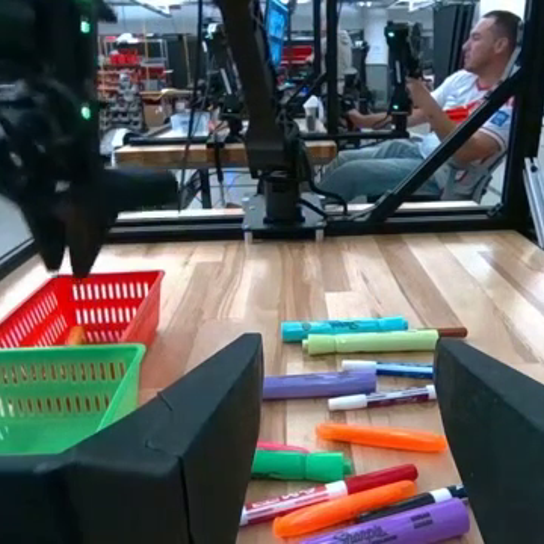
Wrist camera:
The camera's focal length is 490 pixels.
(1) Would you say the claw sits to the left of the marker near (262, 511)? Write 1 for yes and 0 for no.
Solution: 0
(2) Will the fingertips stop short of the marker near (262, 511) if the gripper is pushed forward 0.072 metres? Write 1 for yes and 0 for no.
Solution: 1
